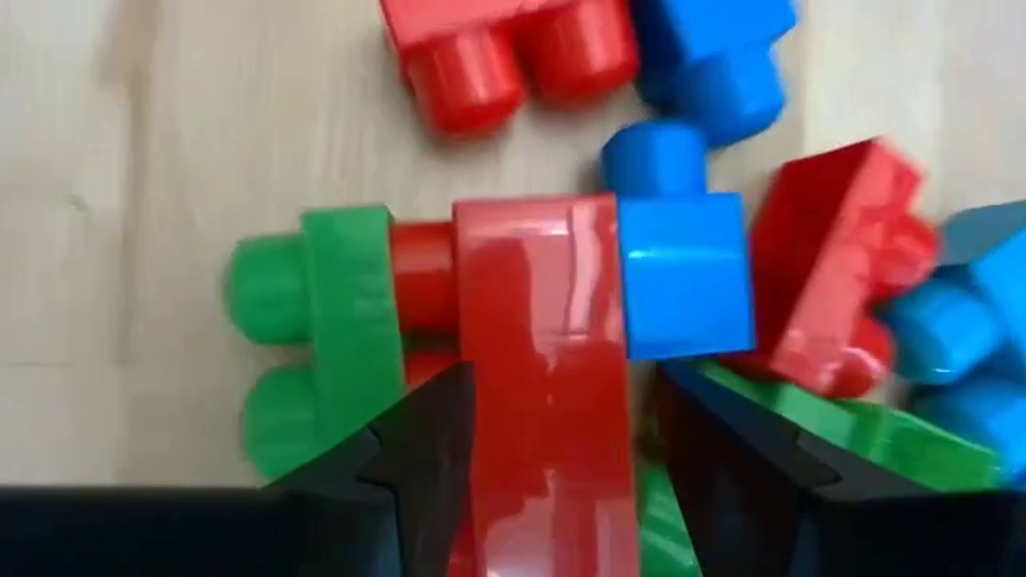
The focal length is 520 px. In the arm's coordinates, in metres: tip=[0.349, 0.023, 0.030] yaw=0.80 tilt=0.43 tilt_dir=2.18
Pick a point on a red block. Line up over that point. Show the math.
Red block: pixel (536, 347)
Spot straight below the gripper: (561, 376)
Offset right in the picture ~ -0.005 m
Offset up in the picture ~ 0.006 m
Picture right, in the arm's axes = (cos(yaw), sin(yaw)) = (cos(0.80), sin(0.80)) = (0.697, 0.717)
Picture up, in the arm's axes = (-sin(yaw), cos(yaw)) = (-0.717, 0.697)
Move = offset right * picture right + offset up * picture up = -0.005 * (0.697, 0.717) + 0.006 * (-0.717, 0.697) = (-0.008, 0.001) m
Target = tip + move = (0.349, 0.023) + (-0.008, 0.001) = (0.341, 0.024) m
Length of the move = sqrt((-0.008)**2 + 0.001**2) = 0.008 m
Lined up before the move (within 0.02 m)? 0.008 < 0.02, so yes
